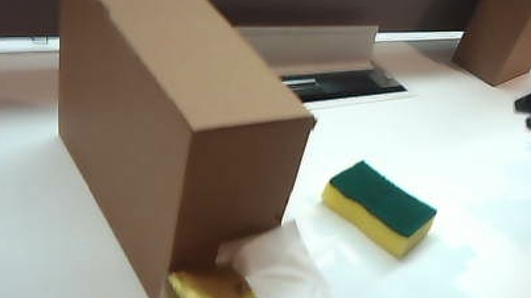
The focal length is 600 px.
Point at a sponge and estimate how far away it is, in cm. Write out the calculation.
Pixel: (386, 212)
Opposite edges: (337, 174), (421, 238)
Apparent size = √((421 - 337)² + (238 - 174)²) = 106 px
Real size ≈ 10.8 cm
Depth = focal length · real size / apparent size = 600 · 10.8 / 106 = 61.1 cm
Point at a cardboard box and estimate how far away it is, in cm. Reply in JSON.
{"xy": [184, 133], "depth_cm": 35.6}
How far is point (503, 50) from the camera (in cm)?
100.9
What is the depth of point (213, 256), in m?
0.436
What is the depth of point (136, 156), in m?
0.424
